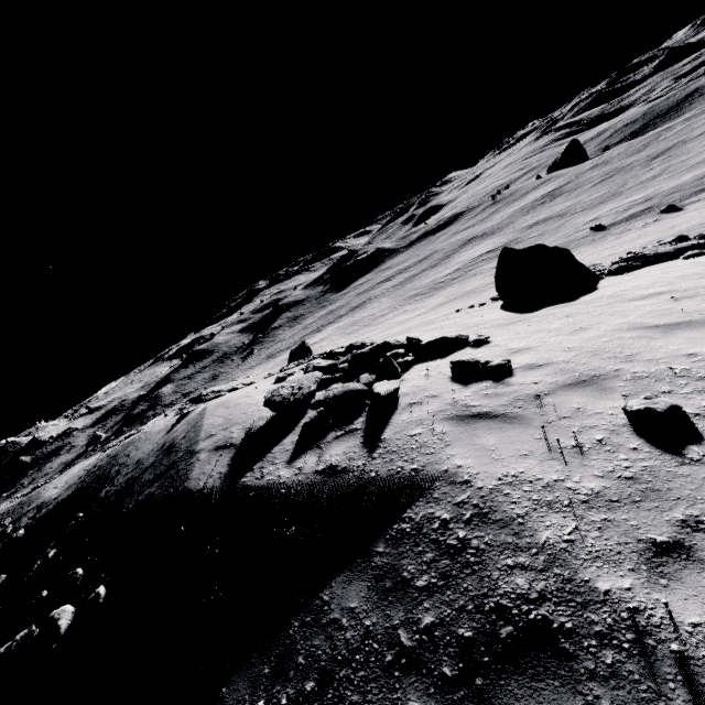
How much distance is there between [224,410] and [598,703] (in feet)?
35.1

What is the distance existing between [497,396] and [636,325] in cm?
356

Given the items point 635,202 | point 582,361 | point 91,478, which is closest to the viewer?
point 582,361

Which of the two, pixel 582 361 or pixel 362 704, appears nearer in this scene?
pixel 362 704

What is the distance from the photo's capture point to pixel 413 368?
28.6 ft

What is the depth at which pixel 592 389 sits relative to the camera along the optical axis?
5254 mm

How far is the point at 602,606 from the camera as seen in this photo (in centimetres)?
268

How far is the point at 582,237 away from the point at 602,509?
42.1 m

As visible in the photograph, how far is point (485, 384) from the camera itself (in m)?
6.50

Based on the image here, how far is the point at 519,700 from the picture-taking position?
2.52 meters

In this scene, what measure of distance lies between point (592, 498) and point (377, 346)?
7271mm

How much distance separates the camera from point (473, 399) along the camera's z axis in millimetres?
6113

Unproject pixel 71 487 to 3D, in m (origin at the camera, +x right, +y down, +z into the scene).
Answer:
(-18.38, 8.81, 23.02)

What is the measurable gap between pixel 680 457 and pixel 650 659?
6.89 feet

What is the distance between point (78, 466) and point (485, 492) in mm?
42816

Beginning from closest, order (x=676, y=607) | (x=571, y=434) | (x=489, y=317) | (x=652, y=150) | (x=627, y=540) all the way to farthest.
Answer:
1. (x=676, y=607)
2. (x=627, y=540)
3. (x=571, y=434)
4. (x=489, y=317)
5. (x=652, y=150)

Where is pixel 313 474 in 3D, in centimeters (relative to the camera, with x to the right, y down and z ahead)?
(-63, 197, 571)

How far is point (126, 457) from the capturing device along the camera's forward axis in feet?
58.4

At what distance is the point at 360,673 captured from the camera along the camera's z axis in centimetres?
322

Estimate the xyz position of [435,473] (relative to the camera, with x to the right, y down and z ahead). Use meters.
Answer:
(1.09, 1.58, 4.61)

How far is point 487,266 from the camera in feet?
156

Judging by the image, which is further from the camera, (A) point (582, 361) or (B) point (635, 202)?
(B) point (635, 202)

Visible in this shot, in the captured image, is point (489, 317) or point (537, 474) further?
point (489, 317)
